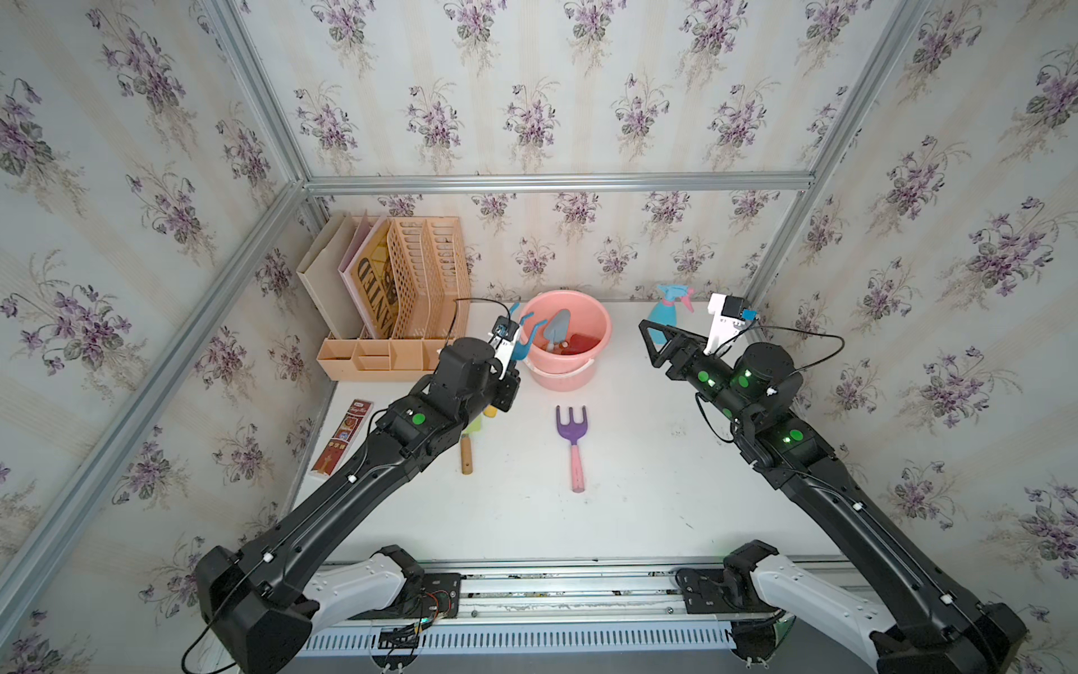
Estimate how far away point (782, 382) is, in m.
0.477
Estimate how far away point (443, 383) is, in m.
0.525
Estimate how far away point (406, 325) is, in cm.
113.9
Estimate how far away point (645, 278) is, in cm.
121.6
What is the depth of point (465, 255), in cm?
115.3
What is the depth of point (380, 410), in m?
0.515
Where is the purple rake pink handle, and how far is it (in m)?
(574, 429), 0.954 m
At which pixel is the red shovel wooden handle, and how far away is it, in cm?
(578, 343), 99.6 cm
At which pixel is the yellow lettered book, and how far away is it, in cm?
(374, 277), 97.1 cm
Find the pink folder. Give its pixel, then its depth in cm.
(364, 233), 95.0 cm
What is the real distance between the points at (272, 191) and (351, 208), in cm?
18.5
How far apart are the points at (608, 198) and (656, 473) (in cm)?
67.0
